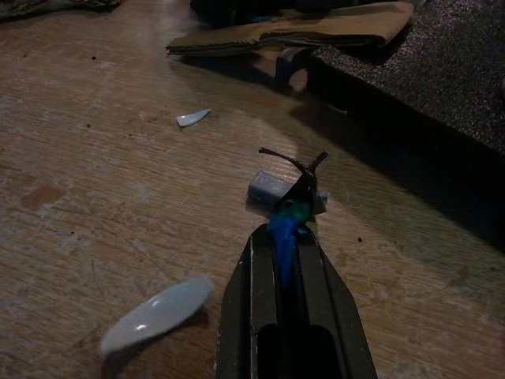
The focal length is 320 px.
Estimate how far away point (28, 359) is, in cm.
9.4
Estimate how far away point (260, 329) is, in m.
0.067
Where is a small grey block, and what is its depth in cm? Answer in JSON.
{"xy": [271, 187], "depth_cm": 12.8}
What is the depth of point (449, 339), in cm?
9.6
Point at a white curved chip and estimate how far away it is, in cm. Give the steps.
Location: (157, 313)
Edge pixels: (146, 301), (165, 332)
Apparent size = √((165 − 146)² + (332 − 301)²) = 36 px
True size ≈ 1.1 cm
Distance = focal length × true size / apparent size = 320 × 1.1 / 36 = 9.8 cm
